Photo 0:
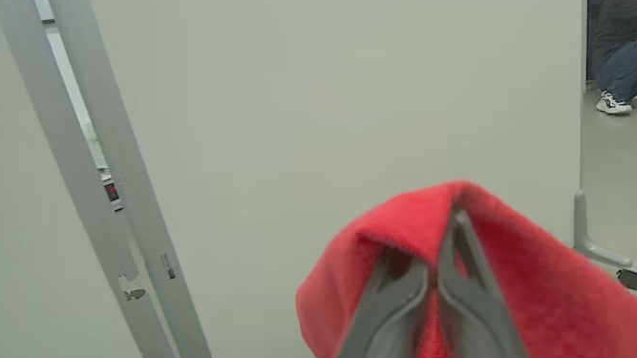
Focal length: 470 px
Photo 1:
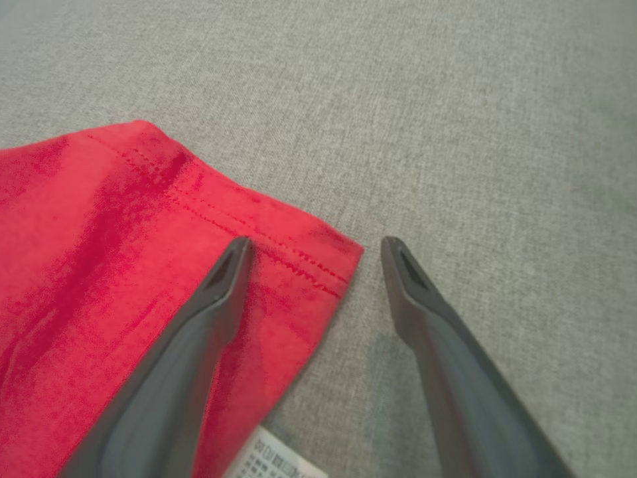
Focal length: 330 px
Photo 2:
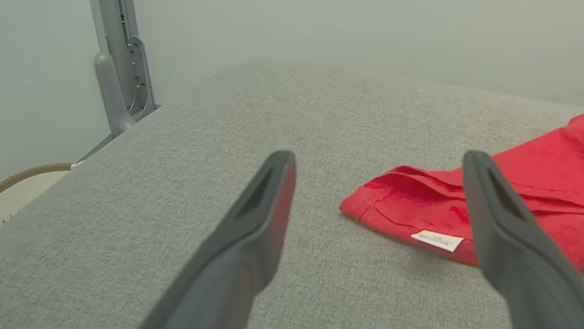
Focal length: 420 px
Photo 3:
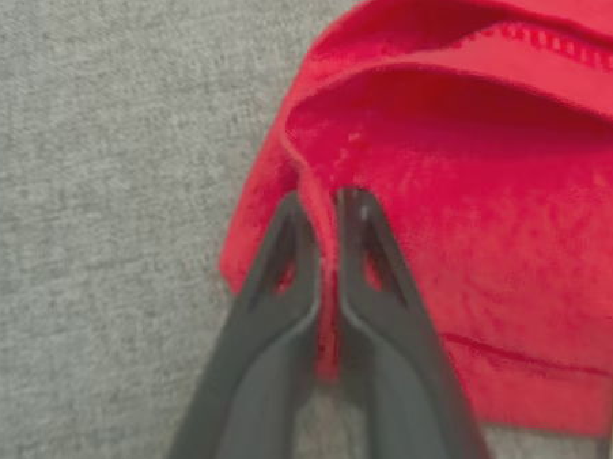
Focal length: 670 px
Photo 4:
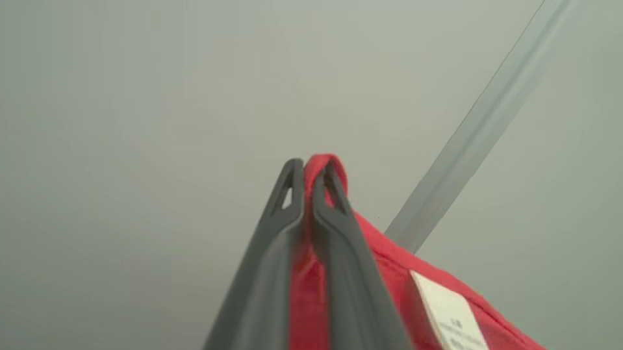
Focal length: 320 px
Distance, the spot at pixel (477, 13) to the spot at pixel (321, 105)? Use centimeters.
23.4 centimetres
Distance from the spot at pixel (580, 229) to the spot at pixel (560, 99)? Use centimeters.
27.5 centimetres
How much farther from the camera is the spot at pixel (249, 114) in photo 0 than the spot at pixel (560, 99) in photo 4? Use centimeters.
14.4 centimetres
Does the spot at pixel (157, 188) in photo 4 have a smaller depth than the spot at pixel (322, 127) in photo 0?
yes
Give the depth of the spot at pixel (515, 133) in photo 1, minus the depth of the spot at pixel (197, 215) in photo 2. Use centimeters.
-16.7 centimetres
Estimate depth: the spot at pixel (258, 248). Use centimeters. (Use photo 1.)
11.0 centimetres
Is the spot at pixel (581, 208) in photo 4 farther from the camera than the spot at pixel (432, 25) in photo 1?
yes
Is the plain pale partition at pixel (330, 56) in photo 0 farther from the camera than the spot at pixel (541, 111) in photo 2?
yes
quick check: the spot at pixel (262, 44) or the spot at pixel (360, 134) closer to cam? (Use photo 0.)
the spot at pixel (262, 44)
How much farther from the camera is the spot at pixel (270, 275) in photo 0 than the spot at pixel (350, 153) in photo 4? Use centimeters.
28.2 centimetres
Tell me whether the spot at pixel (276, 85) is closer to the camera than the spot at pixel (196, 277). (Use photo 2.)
no
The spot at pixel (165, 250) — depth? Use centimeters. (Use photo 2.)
28.0 centimetres
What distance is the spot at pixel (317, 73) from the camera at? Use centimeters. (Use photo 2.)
52.4 centimetres
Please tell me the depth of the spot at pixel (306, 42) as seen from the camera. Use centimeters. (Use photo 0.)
56.2 centimetres
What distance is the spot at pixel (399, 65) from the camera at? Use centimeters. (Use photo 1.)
15.1 centimetres
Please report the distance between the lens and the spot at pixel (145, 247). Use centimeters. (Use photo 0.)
61.1 centimetres
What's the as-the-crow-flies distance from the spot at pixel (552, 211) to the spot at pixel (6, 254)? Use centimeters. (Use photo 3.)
8.6 centimetres
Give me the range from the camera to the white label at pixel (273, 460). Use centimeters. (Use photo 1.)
9.3 centimetres
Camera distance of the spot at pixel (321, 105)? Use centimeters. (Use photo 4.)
38.1 centimetres
